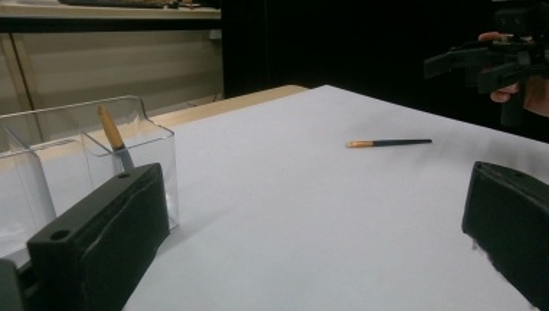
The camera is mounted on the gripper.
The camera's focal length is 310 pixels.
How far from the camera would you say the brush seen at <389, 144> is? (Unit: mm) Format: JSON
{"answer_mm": 459}
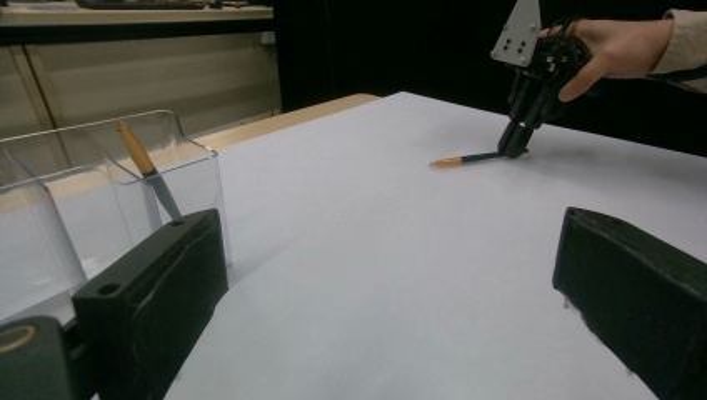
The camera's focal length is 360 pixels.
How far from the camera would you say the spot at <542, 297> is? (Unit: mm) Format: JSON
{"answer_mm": 250}
